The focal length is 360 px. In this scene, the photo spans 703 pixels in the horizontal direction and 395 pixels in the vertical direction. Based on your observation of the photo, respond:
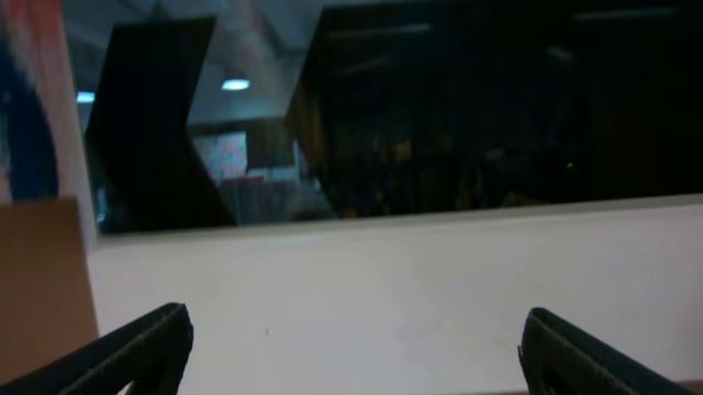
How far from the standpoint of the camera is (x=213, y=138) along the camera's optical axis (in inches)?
28.18

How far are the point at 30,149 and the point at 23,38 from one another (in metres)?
0.200

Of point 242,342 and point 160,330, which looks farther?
point 242,342

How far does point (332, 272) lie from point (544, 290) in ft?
1.394

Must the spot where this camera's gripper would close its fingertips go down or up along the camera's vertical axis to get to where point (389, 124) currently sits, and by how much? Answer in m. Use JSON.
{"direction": "up", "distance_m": 0.178}

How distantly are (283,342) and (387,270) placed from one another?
272 mm

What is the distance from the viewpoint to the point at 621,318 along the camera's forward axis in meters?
0.717

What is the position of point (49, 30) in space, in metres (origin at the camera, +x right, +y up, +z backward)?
(-0.580, 0.321, -0.672)

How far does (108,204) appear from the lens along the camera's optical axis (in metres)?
0.743

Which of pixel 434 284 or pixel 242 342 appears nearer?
pixel 434 284

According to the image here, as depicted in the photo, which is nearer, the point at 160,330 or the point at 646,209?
the point at 160,330

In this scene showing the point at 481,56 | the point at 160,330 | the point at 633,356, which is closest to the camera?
the point at 160,330

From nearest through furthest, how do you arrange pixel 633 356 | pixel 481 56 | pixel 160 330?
pixel 160 330, pixel 481 56, pixel 633 356

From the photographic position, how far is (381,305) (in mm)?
727

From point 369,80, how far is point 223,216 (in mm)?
402

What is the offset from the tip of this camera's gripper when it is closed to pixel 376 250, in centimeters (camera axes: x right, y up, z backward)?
(4.4, -7.0, -61.9)

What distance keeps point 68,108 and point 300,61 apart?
1.546 ft

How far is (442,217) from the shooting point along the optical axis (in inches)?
27.99

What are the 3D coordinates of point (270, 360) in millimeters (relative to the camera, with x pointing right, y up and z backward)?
(-181, -348, -763)

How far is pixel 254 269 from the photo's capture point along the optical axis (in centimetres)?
73.9

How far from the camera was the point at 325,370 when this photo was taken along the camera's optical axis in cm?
75.4

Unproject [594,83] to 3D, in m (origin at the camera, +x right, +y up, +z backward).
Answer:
(0.452, 0.216, -0.665)

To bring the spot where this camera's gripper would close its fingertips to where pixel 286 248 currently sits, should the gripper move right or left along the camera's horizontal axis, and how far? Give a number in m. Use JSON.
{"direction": "left", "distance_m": 0.139}

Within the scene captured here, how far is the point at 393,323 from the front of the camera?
73.0 cm

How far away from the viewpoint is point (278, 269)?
735 millimetres

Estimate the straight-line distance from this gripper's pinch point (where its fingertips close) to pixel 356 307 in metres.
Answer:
0.664

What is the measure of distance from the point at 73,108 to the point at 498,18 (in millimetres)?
846
